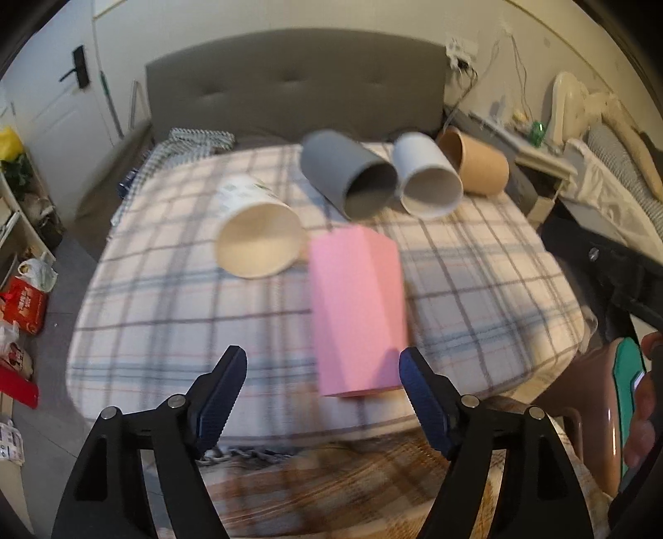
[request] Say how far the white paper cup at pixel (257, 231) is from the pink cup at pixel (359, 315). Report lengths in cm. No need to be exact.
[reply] 12 centimeters
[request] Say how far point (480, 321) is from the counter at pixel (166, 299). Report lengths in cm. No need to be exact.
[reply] 28 centimeters
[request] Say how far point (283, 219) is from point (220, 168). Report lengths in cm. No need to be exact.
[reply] 22 centimeters
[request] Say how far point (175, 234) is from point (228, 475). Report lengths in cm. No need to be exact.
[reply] 24 centimeters
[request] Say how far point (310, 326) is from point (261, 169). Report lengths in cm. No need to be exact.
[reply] 25 centimeters
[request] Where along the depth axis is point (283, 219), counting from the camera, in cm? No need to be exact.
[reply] 19 centimeters
